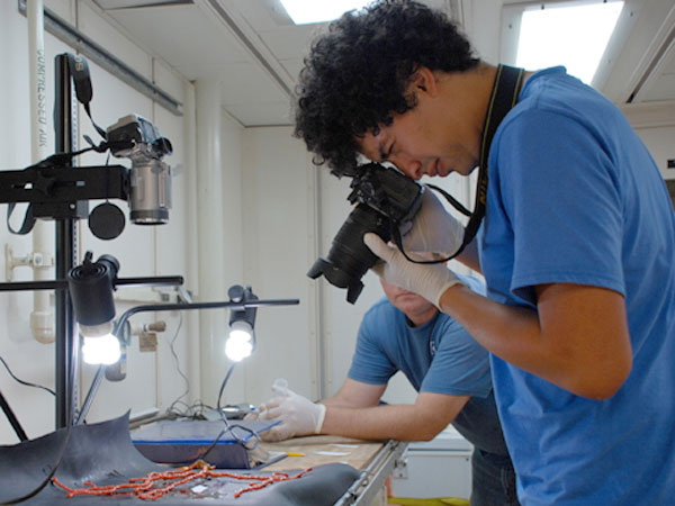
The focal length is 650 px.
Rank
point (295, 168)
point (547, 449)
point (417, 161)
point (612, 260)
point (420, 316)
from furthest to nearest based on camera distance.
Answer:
point (295, 168) → point (420, 316) → point (417, 161) → point (547, 449) → point (612, 260)

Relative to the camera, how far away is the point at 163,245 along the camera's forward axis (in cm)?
292

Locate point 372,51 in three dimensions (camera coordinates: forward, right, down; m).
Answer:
(0.92, 0.05, -0.29)

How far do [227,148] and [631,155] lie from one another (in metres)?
3.21

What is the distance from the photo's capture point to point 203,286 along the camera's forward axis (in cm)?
314

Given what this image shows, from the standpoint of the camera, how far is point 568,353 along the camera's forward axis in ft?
2.24

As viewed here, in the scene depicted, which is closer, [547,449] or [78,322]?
[547,449]

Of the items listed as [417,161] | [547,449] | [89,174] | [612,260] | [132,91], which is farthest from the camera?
[132,91]

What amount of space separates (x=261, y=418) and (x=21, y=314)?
0.79 m

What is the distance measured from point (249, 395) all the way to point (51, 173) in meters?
2.93

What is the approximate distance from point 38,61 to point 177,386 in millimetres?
1649

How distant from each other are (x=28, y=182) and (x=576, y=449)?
100 centimetres

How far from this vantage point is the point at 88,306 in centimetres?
109

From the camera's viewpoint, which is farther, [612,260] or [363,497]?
[363,497]

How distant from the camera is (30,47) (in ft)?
6.21

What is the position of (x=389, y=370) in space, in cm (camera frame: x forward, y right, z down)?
(221, 18, 40)

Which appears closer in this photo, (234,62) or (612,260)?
(612,260)

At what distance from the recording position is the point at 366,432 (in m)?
1.85

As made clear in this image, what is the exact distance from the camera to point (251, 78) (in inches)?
127

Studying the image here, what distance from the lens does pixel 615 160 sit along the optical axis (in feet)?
2.35

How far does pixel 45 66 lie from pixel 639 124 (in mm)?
3309

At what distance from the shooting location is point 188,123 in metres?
3.19

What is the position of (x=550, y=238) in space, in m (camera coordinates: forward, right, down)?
(0.68, 0.22, -0.01)
